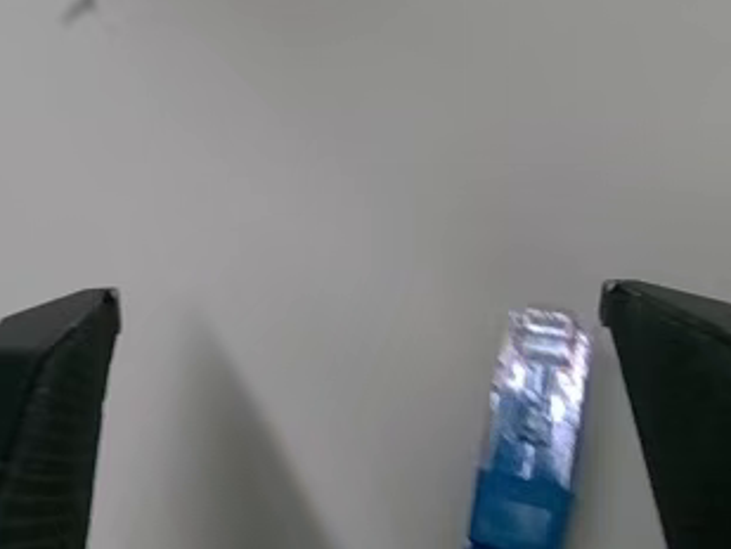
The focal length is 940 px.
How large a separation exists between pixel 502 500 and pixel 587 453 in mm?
14

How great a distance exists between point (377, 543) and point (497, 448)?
0.063ft

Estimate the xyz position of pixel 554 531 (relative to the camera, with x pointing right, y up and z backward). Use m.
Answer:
(0.021, -0.028, -0.107)

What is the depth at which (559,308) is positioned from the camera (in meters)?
0.12

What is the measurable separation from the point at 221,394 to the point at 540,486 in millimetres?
40

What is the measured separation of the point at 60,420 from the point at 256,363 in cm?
4.6

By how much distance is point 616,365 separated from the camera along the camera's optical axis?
0.385ft

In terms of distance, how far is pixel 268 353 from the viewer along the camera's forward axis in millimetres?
120

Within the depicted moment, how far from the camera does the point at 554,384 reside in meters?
0.11

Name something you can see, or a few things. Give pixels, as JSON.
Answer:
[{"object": "blue Ethernet cable", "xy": [519, 467]}]

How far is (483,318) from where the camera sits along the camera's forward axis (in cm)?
12.0

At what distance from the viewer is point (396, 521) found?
11.5 cm

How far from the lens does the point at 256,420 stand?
0.12 m

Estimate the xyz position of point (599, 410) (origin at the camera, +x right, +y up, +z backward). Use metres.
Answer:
(0.028, -0.016, -0.116)

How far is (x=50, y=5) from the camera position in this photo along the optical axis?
0.14 metres
